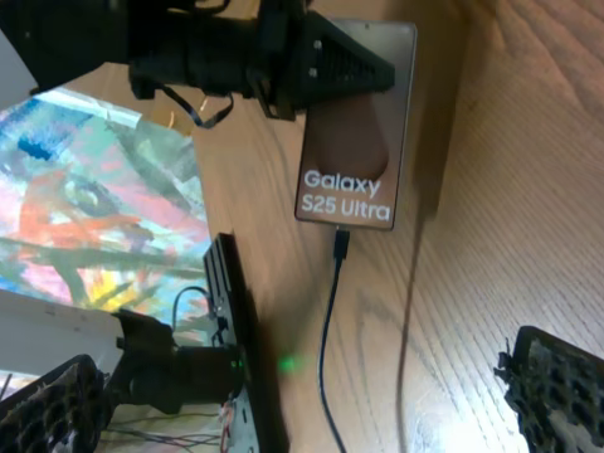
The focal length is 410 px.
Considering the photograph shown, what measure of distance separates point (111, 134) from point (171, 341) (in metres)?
0.589

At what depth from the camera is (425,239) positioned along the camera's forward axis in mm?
319

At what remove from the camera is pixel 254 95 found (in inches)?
12.21

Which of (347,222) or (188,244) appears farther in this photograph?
(188,244)

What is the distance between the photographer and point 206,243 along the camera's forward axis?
1172 millimetres

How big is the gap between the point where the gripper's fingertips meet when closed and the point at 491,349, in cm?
21.2

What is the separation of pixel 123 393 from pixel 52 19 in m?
0.311

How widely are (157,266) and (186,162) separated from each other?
39.5cm

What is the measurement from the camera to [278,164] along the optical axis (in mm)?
527

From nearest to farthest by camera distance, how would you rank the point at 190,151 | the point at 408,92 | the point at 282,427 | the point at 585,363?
the point at 585,363 < the point at 408,92 < the point at 282,427 < the point at 190,151

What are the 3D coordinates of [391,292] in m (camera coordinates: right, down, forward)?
(0.073, 0.054, 0.336)

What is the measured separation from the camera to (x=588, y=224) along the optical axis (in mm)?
232

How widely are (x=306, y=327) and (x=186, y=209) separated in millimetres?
724

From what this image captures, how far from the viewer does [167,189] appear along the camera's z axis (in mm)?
992

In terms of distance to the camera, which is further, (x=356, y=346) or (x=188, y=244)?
(x=188, y=244)

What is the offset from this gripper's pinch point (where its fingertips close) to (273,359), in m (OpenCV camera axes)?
(-0.029, 0.113, 0.358)

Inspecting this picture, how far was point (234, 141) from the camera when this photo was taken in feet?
2.146

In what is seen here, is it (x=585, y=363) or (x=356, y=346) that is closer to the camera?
(x=585, y=363)

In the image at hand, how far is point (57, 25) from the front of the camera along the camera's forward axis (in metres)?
0.257

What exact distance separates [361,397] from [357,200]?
0.166m

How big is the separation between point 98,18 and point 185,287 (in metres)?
1.108

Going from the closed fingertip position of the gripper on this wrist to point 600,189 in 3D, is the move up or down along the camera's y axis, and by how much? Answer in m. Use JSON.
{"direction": "up", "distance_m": 0.055}

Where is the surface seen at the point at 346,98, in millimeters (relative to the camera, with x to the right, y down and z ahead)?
(33, -96, 308)

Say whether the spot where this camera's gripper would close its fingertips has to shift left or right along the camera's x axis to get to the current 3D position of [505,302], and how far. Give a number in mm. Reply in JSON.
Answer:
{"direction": "right", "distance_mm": 131}

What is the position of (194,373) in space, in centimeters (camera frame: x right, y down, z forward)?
(-11.1, 15.1, 41.8)

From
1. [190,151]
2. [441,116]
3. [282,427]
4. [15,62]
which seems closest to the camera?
[15,62]

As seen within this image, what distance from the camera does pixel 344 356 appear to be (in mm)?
367
